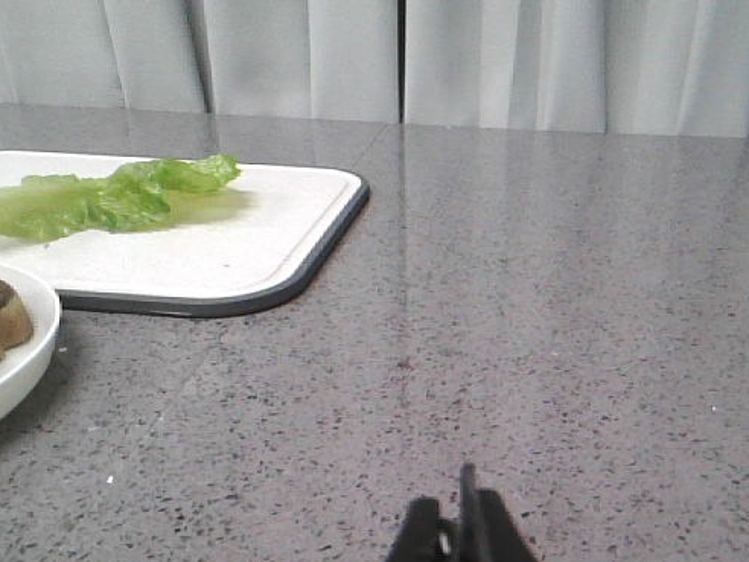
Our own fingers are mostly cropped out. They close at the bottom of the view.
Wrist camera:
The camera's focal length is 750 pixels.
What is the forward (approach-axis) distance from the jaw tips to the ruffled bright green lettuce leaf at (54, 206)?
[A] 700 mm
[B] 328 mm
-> [B]
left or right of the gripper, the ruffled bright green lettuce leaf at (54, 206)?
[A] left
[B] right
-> [A]
